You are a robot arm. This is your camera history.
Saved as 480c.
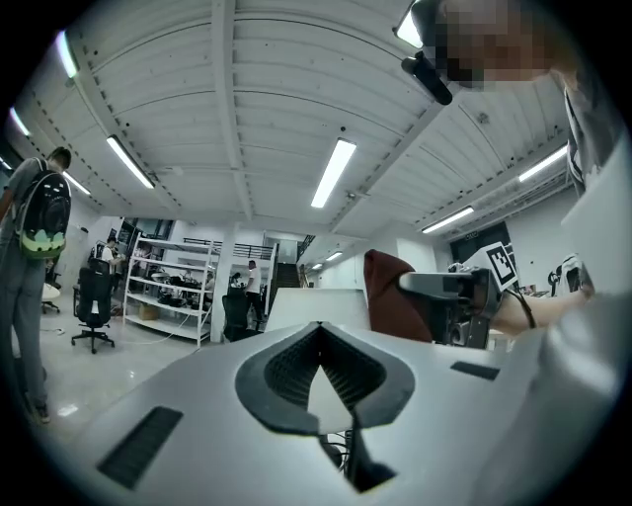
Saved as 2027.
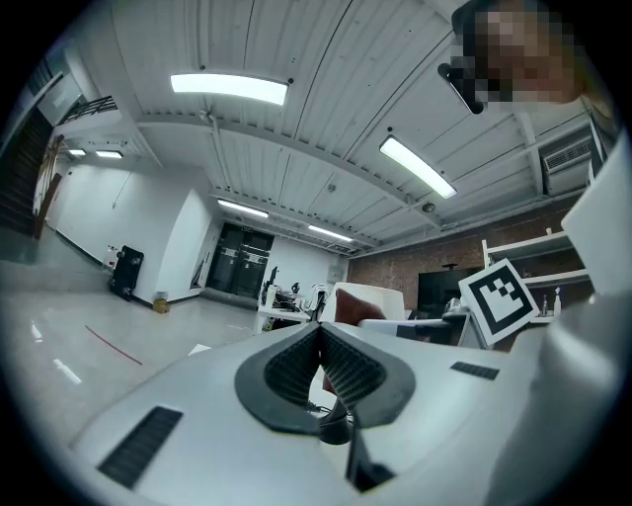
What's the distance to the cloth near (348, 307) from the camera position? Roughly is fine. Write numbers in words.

twenty centimetres

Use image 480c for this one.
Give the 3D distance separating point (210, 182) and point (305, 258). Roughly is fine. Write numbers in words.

three hundred eighty-four centimetres

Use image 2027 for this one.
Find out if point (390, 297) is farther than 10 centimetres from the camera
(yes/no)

yes

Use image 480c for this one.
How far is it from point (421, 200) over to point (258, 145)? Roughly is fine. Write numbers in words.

three hundred four centimetres

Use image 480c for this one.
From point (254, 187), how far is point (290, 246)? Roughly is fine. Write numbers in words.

three hundred sixty-seven centimetres

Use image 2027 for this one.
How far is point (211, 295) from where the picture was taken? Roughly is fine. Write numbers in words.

three hundred seventy-eight centimetres

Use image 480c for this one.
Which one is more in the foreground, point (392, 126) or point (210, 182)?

point (392, 126)

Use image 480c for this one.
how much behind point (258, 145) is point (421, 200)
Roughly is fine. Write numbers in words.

eighty-six centimetres

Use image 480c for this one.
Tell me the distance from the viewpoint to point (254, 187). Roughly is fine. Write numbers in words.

two hundred forty-nine centimetres

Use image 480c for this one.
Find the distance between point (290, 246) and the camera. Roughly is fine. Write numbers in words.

six hundred two centimetres

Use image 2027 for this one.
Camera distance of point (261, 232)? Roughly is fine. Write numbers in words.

four hundred forty-four centimetres

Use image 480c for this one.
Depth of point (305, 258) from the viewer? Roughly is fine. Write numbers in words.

five hundred forty-one centimetres

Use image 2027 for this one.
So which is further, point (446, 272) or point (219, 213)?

point (219, 213)

